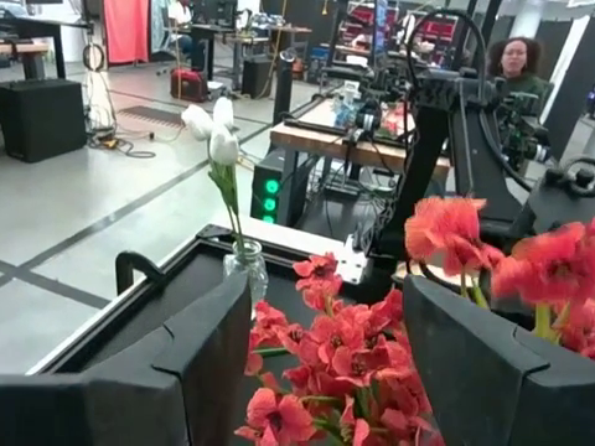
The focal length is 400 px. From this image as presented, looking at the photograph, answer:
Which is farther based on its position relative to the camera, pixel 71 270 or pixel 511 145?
pixel 71 270

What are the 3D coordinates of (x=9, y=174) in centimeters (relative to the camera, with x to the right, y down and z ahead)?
(-211.6, -36.0, 291.1)

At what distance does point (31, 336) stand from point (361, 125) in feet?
5.206

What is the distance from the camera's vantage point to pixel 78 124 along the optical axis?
3457 mm

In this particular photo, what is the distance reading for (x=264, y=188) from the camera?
2339 mm

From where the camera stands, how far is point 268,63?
5.810 m

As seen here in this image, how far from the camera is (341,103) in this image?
2256 millimetres

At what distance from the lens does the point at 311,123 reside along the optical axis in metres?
1.913

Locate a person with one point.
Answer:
[516,62]

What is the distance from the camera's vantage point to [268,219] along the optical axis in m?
2.348

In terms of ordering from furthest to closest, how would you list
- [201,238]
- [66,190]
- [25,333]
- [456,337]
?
[66,190], [25,333], [201,238], [456,337]

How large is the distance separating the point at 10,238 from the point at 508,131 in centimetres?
259.3

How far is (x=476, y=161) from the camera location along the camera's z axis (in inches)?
16.66

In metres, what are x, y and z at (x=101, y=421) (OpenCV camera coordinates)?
(-0.018, 0.018, 0.036)

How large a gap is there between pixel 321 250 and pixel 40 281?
1.685 metres

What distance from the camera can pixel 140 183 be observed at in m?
3.074

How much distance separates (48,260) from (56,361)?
184.9 cm
